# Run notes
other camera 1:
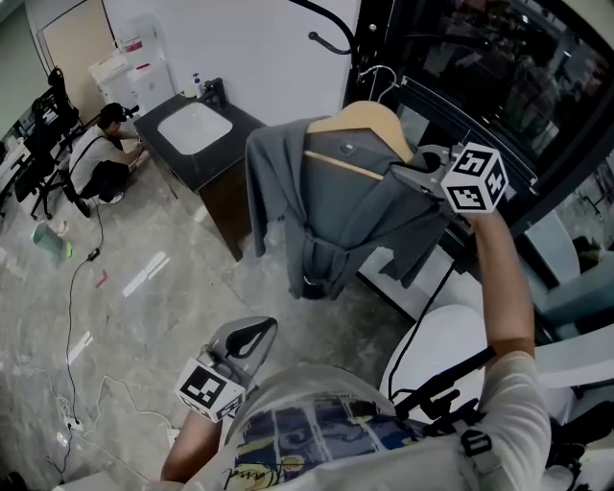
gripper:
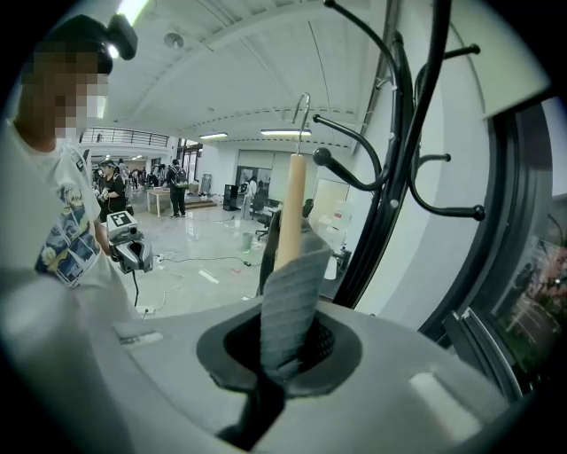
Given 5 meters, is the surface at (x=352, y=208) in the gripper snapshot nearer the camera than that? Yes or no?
yes

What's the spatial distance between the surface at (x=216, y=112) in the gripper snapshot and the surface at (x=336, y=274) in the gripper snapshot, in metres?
4.20 meters

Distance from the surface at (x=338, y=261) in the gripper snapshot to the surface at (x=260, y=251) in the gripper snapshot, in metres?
1.84 meters

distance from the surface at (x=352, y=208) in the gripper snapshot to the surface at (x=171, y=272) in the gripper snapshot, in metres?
2.82 meters

